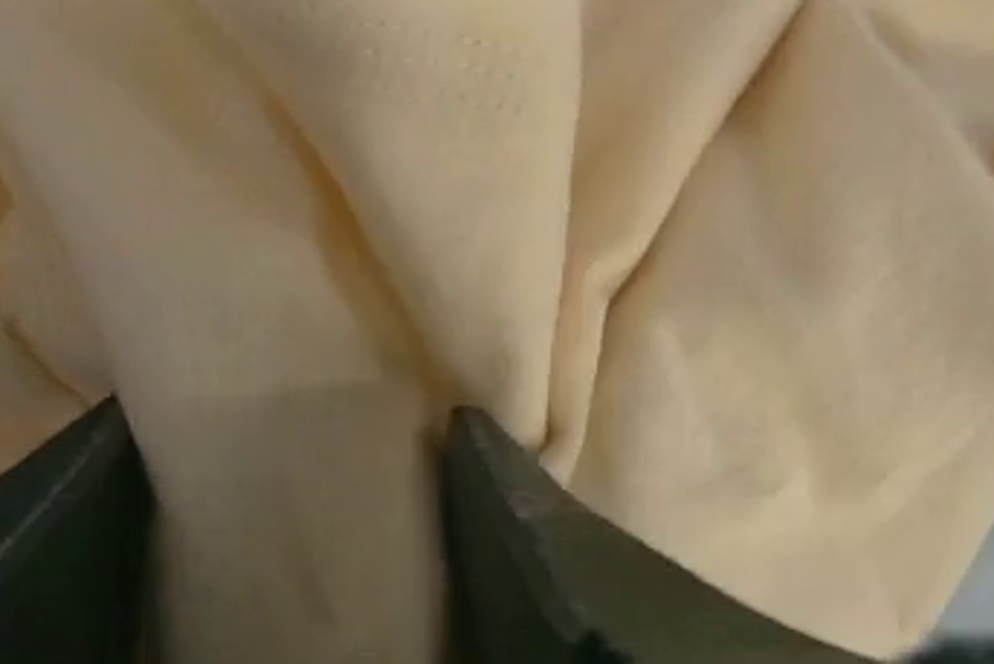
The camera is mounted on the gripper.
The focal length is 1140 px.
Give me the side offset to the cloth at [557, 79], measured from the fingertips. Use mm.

right 30

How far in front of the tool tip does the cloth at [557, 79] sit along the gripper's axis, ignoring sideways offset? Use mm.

21

